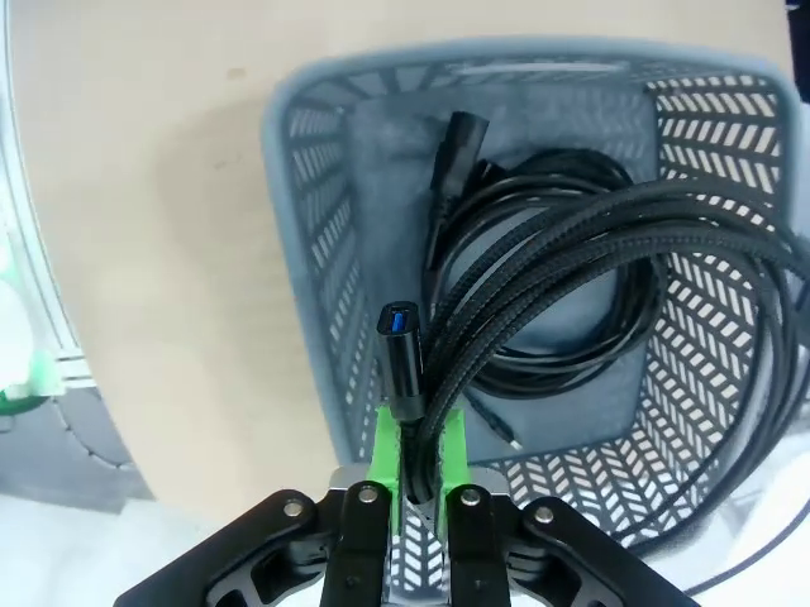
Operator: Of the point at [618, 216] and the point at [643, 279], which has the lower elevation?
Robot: It's the point at [643, 279].
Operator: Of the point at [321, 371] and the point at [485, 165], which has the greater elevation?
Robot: The point at [321, 371] is higher.
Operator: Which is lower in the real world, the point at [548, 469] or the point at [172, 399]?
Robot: It's the point at [172, 399].
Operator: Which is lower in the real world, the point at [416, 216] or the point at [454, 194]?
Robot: It's the point at [416, 216].
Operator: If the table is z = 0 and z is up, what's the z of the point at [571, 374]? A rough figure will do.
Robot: It's 2 cm up.
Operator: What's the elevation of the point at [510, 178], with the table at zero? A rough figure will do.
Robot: It's 3 cm up.
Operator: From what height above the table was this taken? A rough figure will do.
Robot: It's 28 cm up.
